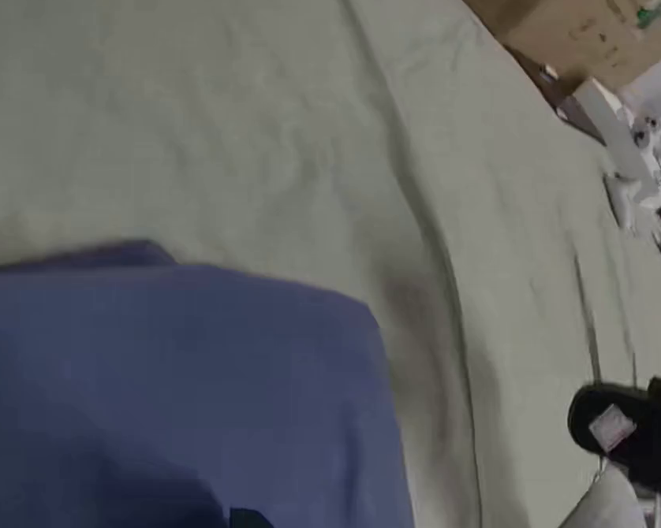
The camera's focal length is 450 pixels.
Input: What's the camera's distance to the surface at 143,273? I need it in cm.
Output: 16.8
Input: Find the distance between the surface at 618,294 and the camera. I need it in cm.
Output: 49.8
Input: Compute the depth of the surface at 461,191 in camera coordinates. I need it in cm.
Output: 35.1
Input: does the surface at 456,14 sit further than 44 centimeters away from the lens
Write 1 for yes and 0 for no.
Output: 1
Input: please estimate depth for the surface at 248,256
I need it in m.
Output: 0.211
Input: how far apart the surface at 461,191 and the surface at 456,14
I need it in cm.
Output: 43.7
